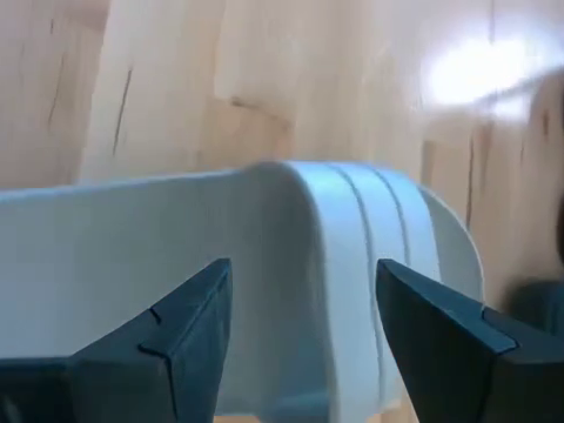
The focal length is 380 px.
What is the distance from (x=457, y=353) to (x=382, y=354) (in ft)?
0.23

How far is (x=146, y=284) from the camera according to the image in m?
0.15

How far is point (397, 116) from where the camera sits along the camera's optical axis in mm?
223

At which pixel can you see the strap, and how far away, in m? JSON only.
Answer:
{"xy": [355, 235], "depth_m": 0.131}

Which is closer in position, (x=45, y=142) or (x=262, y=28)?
(x=45, y=142)

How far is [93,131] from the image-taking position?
14.8 centimetres

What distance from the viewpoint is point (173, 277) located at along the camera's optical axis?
0.16 m

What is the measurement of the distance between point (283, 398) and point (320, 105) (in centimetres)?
13.8

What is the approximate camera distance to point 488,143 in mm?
261

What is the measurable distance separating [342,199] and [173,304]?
0.243 ft

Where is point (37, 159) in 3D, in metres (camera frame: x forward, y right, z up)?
(0.139, -0.090, 0.019)

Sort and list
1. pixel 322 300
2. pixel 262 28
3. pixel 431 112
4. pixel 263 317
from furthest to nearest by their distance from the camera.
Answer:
pixel 431 112, pixel 262 28, pixel 263 317, pixel 322 300

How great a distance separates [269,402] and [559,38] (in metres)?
0.35

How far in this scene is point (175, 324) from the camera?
6.9cm

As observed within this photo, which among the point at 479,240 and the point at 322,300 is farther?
the point at 479,240

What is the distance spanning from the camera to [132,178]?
0.15 meters

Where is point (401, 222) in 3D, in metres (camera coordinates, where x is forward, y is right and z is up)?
(0.149, 0.046, -0.004)

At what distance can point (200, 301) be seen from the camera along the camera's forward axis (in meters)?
0.08
